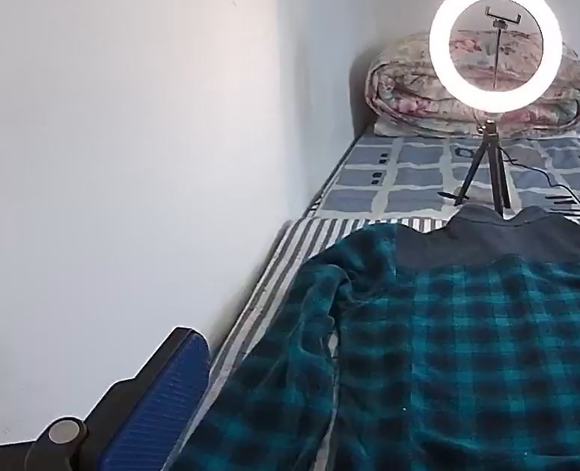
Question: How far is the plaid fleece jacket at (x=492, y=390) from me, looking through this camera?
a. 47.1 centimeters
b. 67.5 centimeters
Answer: a

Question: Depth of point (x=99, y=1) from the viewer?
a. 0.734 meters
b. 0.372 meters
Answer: b

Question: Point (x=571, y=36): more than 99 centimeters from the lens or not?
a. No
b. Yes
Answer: b

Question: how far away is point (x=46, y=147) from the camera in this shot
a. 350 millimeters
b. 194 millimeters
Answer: a

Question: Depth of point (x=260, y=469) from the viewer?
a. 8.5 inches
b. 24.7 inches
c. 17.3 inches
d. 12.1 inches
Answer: c

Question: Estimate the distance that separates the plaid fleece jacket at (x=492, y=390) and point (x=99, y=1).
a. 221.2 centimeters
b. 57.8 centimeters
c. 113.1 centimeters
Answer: b

